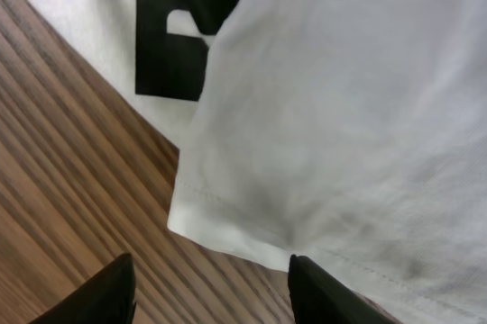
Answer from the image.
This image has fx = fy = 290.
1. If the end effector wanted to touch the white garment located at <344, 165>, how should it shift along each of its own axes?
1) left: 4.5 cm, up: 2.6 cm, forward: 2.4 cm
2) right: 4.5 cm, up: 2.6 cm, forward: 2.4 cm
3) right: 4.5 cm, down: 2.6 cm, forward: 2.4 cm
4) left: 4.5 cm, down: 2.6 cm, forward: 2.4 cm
2
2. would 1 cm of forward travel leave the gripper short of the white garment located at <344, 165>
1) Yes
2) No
1
